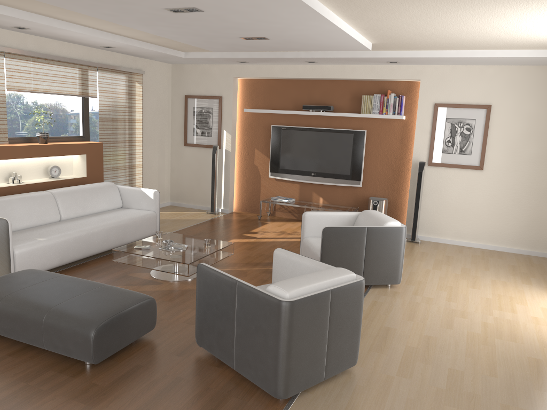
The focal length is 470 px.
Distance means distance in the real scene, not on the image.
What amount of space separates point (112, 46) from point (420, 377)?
5532mm

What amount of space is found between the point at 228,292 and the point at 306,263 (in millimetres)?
708

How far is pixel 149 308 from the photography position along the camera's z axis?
11.4ft

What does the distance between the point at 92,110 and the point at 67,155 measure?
3.56 ft

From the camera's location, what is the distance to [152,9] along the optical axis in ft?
12.9

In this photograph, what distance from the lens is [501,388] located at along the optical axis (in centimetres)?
310

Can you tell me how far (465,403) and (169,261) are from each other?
9.88 ft

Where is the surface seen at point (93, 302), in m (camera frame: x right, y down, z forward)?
(-1.25, 0.68, 3.29)

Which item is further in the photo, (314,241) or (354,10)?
(314,241)

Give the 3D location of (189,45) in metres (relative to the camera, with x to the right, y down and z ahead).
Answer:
(-1.15, -2.19, 6.50)

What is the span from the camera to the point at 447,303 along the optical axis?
179 inches

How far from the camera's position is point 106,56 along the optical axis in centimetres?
686

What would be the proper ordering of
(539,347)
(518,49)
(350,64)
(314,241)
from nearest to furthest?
(539,347), (314,241), (518,49), (350,64)

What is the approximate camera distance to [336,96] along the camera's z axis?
7484 millimetres

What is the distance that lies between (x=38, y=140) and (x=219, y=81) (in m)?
3.11

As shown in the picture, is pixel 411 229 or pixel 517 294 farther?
pixel 411 229

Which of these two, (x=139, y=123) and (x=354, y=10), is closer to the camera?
(x=354, y=10)

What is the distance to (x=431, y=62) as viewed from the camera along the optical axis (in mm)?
6331

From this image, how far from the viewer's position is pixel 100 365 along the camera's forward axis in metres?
3.14

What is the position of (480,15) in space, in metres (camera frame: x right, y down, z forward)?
(1.72, -1.57, 3.94)

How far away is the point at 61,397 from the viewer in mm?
2774

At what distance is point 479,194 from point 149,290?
4692 millimetres

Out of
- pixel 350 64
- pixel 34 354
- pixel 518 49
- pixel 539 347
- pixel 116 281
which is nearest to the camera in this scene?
pixel 34 354
